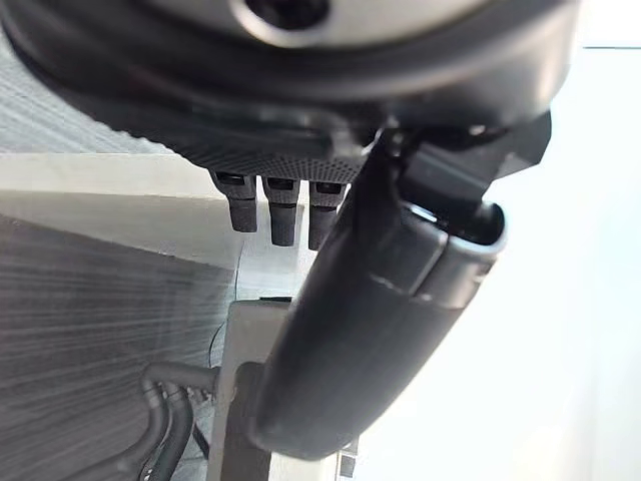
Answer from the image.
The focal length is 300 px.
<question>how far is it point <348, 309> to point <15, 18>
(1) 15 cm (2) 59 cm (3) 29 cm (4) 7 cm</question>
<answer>(4) 7 cm</answer>
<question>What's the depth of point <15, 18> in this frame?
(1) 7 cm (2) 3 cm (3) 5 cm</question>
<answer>(3) 5 cm</answer>
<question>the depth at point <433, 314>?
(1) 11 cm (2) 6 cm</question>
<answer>(2) 6 cm</answer>
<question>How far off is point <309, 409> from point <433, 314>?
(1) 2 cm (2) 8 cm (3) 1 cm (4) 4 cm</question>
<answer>(4) 4 cm</answer>
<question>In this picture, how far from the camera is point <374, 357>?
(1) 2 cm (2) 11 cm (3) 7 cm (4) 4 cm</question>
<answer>(3) 7 cm</answer>
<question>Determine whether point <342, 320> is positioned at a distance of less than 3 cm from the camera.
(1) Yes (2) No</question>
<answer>(2) No</answer>
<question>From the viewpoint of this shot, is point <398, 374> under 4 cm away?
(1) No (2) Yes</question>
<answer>(1) No</answer>
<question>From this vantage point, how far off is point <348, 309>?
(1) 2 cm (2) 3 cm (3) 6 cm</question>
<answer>(3) 6 cm</answer>
